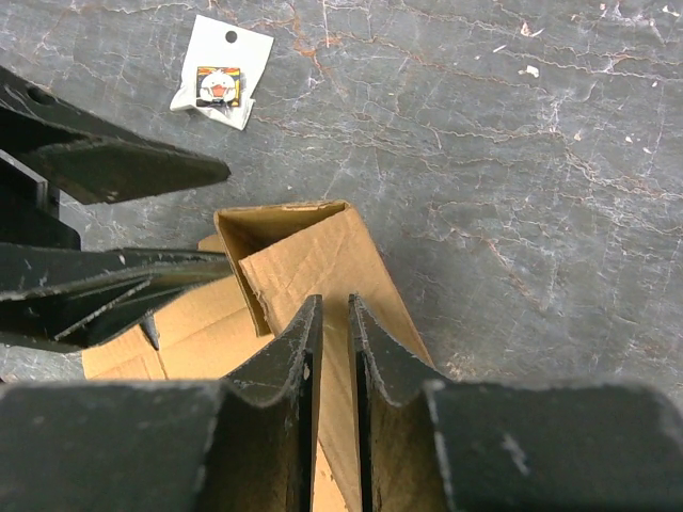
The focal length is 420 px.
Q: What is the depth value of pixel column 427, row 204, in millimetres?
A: I'd estimate 240 mm.
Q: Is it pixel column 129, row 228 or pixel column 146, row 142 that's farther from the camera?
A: Pixel column 129, row 228 sits farther back.
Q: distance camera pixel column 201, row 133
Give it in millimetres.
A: Roughly 271 mm from the viewpoint.
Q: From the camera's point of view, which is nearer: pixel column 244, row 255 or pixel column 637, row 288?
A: It looks like pixel column 244, row 255 is nearer.
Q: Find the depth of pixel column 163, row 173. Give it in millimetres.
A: Estimated at 193 mm.
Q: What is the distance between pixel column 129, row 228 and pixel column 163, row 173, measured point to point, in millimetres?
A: roughly 101 mm
